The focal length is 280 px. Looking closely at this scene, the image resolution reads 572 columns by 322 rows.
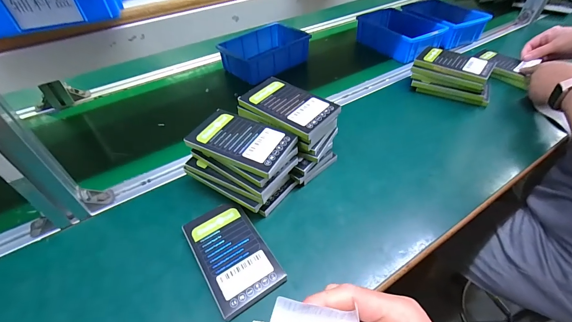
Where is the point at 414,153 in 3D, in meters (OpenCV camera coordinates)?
(0.221, -0.013, 0.477)

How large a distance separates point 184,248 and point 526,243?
1.923 ft

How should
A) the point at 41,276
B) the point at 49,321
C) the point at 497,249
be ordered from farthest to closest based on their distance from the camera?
the point at 497,249 > the point at 41,276 > the point at 49,321

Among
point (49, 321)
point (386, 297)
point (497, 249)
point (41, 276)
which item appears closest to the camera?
point (386, 297)

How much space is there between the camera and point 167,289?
32.1cm

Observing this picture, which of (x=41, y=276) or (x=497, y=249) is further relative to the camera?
(x=497, y=249)

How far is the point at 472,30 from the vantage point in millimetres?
695

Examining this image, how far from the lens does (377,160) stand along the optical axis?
0.47m

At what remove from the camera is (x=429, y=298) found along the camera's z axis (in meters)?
0.86

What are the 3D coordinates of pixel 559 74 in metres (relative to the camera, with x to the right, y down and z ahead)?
(0.456, -0.144, 0.465)

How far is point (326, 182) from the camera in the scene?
426mm

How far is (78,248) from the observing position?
37.0cm

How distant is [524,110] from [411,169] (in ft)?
0.98

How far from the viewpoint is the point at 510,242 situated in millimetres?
526

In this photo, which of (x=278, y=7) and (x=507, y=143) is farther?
(x=507, y=143)

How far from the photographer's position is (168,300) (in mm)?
313

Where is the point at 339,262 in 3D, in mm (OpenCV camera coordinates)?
(65, 123, 339)

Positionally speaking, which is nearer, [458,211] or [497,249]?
[458,211]

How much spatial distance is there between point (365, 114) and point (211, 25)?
1.059 feet

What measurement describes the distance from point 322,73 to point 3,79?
0.69m

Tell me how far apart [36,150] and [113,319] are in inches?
8.41

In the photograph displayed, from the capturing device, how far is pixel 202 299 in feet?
1.01

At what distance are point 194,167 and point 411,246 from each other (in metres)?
0.31
